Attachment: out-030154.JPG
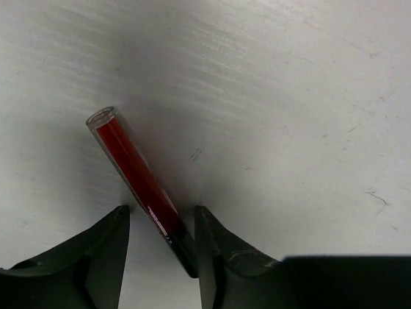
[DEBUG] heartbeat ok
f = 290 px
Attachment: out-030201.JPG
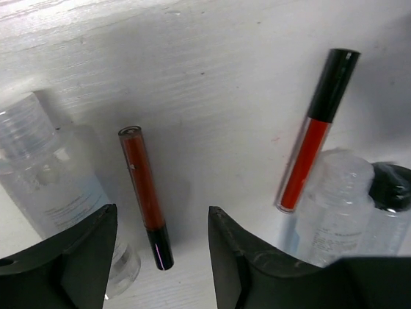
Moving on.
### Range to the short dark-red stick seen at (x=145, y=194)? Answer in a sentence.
The camera sees the short dark-red stick seen at (x=145, y=194) at a depth of 17.2 cm.

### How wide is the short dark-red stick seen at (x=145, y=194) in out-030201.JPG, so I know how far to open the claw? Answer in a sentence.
The real width of the short dark-red stick seen at (x=145, y=194) in out-030201.JPG is roughly 1.2 cm.

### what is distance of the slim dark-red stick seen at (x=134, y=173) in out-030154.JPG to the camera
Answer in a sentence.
Looking through the camera, the slim dark-red stick seen at (x=134, y=173) in out-030154.JPG is about 12.7 cm away.

